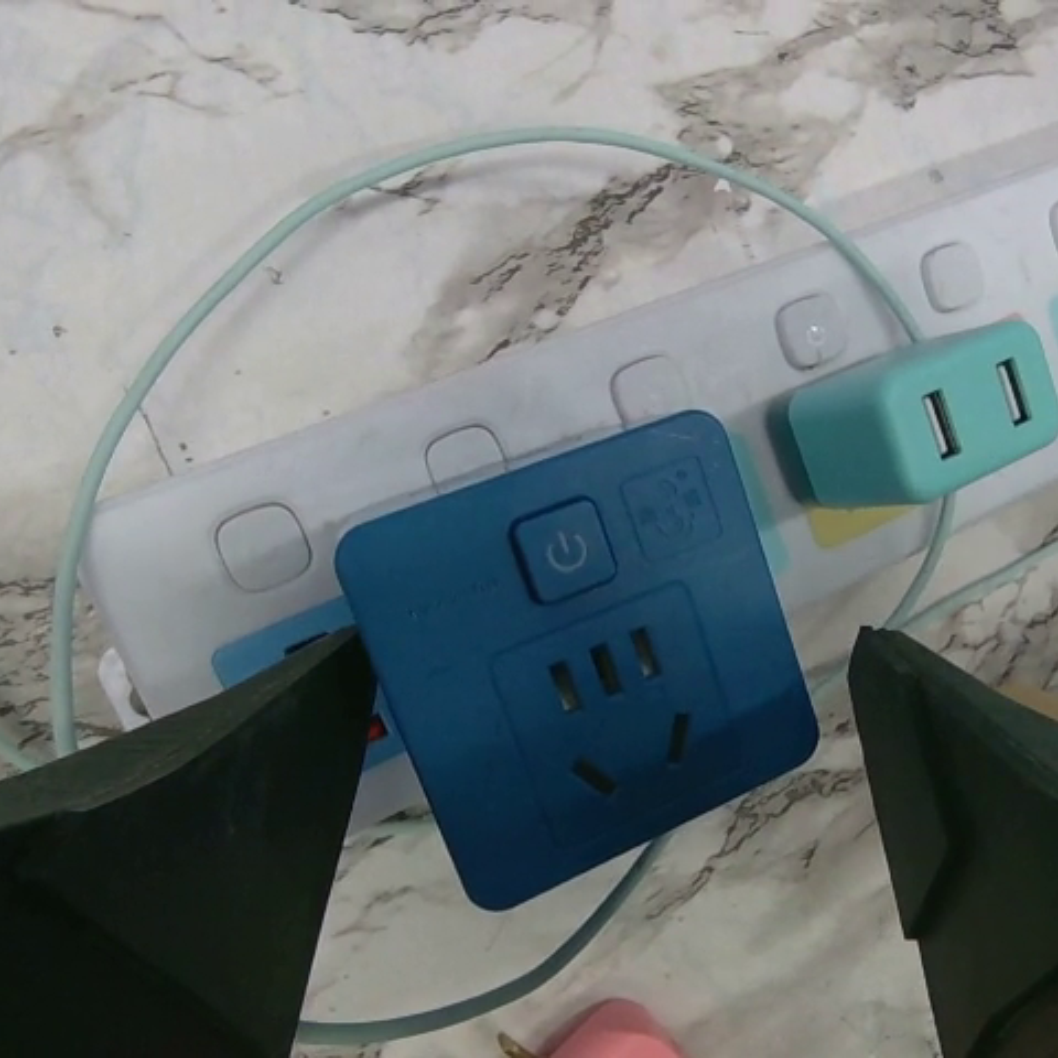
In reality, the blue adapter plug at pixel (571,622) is 0.057 m wide.
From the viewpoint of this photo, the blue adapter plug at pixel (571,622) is 0.122 m away.
